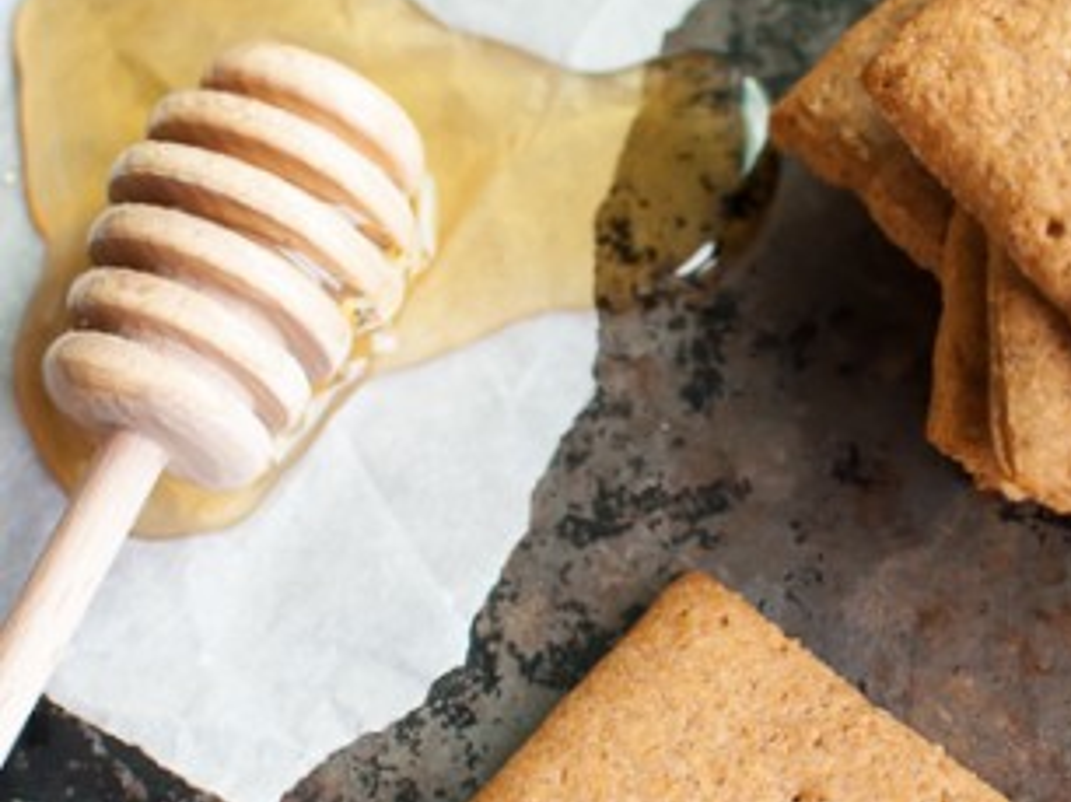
Operator: I want to know how far the wooden honey dipper head near (239, 260) is from the honey puddle near (474, 117).
Robot: approximately 43 millimeters
Operator: How far back from the lens is the honey puddle near (474, 117)?
Robot: approximately 358 millimeters
Operator: Estimate how far from the lens the wooden honey dipper head near (239, 260) is.
Robot: approximately 323 millimeters
Operator: Estimate how far from the lens the surface at (687, 551) is.
Robot: approximately 342 millimeters
Operator: Please compute the straight-line distance between the surface at (12, 558) and the surface at (407, 569).
Robot: approximately 40 millimeters
Operator: camera to the surface at (824, 667) distance pls
Robot: approximately 330 millimeters
